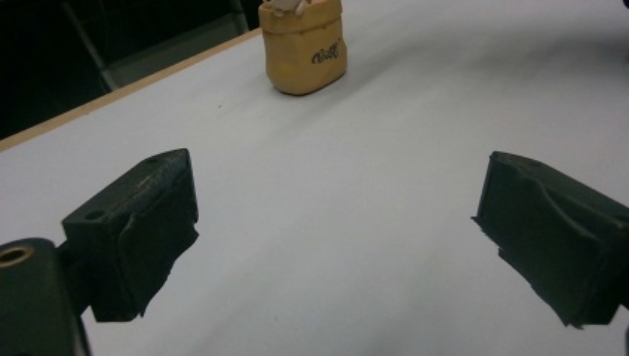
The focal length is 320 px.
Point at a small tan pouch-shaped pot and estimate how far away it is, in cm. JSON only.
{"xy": [304, 43], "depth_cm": 28.7}
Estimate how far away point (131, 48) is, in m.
1.523
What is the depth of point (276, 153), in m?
0.255
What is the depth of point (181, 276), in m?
0.180
